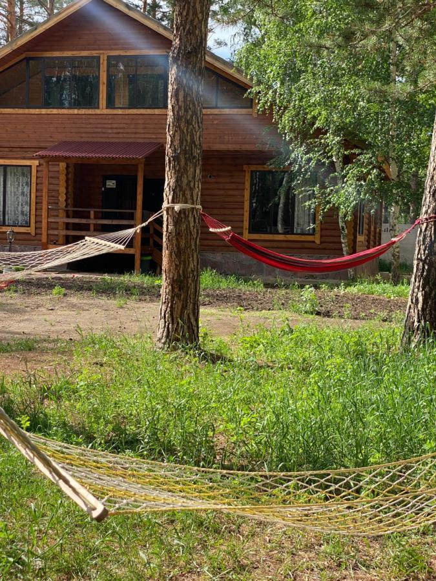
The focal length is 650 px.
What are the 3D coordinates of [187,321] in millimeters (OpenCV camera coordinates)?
(-249, 252, 5328)

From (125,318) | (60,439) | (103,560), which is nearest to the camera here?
(103,560)

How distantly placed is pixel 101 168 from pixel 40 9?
12845mm

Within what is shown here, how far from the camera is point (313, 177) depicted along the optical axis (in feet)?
47.7

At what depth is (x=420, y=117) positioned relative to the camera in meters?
12.4

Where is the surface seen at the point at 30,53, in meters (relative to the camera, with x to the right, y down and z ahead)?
(-4.63, -5.85, 15.98)

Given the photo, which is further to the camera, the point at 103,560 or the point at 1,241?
the point at 1,241

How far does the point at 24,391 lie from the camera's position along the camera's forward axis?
417 cm

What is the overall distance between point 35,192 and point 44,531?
14981mm

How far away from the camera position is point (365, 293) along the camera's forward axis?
11586mm

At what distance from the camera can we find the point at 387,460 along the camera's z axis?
3.14 m

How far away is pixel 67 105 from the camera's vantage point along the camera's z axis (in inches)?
631

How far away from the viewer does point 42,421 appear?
3.64m

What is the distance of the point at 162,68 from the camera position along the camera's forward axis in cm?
1549

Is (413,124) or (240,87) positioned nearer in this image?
(413,124)

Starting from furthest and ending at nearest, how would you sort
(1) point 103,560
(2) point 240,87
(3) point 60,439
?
(2) point 240,87, (3) point 60,439, (1) point 103,560

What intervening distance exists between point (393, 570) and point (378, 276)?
1196cm

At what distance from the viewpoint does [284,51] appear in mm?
13461

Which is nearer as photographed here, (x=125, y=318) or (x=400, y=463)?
(x=400, y=463)

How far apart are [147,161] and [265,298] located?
7835 mm

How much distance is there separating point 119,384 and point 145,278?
8.21 metres

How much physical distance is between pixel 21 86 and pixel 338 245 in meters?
8.82

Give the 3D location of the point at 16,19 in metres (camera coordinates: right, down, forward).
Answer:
(-7.48, -10.07, 24.06)
